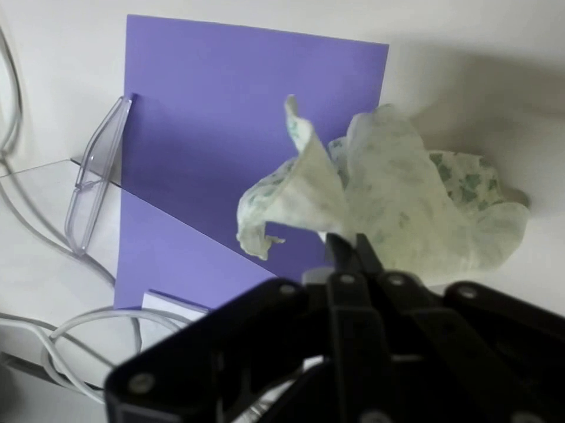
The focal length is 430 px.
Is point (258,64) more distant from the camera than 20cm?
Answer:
yes
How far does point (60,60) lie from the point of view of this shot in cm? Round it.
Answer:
around 46cm
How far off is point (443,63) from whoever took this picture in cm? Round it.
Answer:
around 39cm
